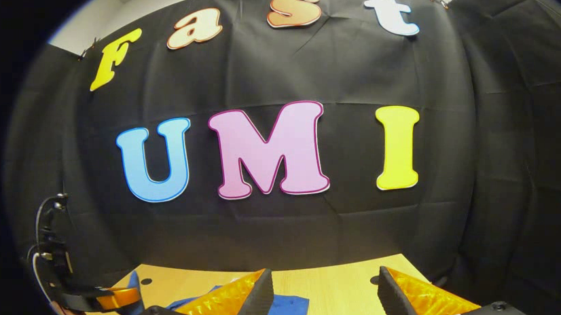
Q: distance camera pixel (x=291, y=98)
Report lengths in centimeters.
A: 63.3 centimeters
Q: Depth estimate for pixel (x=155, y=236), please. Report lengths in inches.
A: 28.1 inches
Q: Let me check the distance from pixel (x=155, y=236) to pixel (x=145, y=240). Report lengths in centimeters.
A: 7.8 centimeters
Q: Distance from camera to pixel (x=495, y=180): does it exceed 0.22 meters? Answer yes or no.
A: yes
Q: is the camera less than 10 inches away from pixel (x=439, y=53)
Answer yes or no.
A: no
